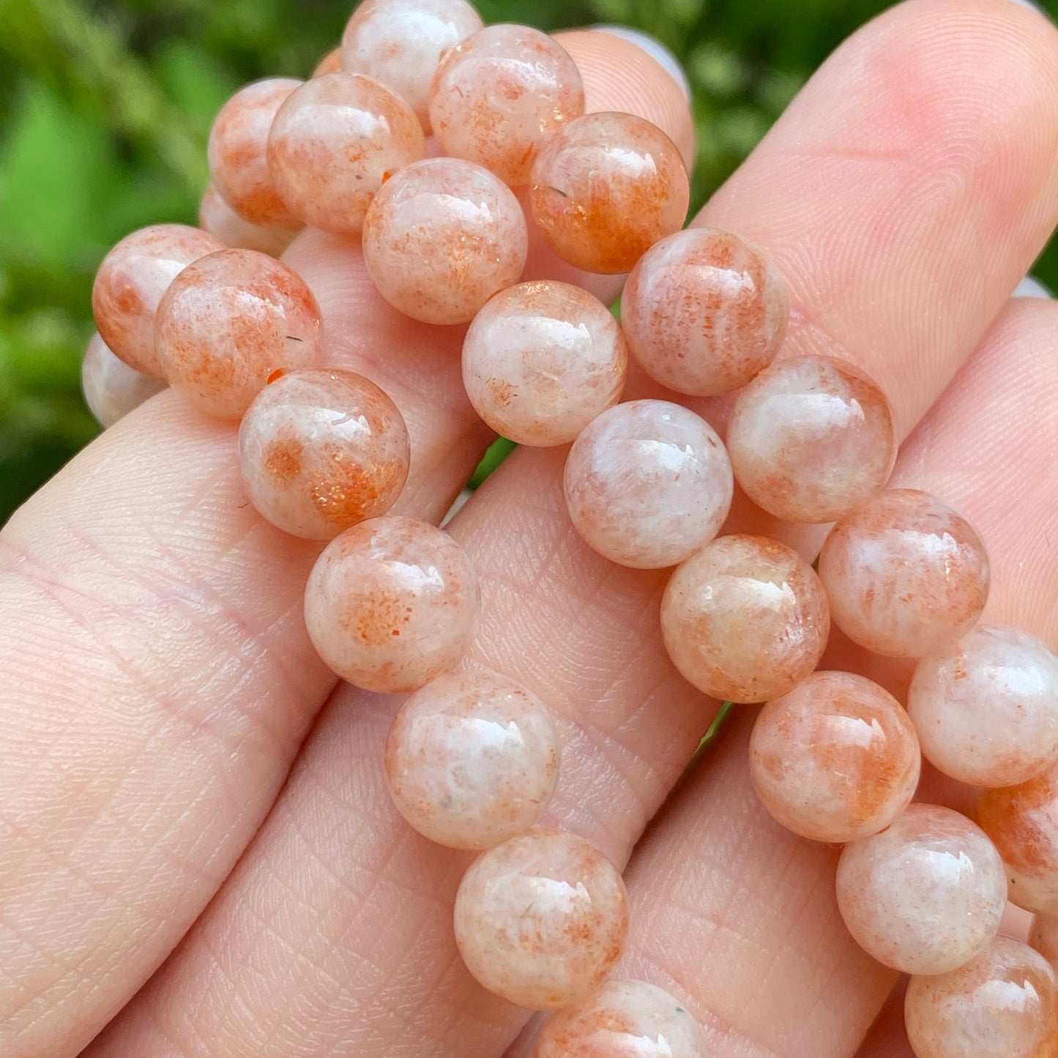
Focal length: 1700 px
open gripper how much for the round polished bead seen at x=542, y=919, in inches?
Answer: 0.4 in
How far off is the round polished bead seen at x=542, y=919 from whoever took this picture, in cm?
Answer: 9.6 cm
